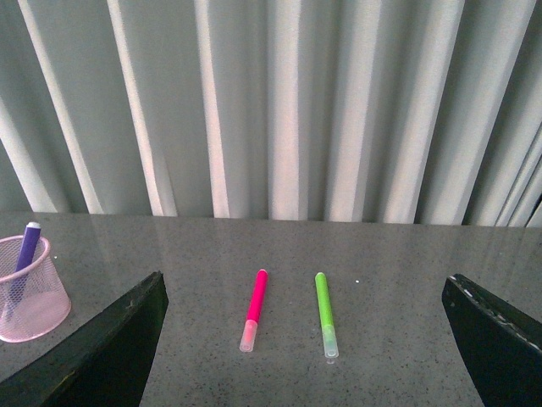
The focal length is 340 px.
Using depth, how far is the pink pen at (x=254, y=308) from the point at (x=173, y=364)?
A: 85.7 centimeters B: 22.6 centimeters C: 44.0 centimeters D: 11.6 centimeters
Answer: D
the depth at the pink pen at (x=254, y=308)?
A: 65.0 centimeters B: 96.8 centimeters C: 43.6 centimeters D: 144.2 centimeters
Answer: C
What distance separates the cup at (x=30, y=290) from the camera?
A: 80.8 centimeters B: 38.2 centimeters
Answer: B
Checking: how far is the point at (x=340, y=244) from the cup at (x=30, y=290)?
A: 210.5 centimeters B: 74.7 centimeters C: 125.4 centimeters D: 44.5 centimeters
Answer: D
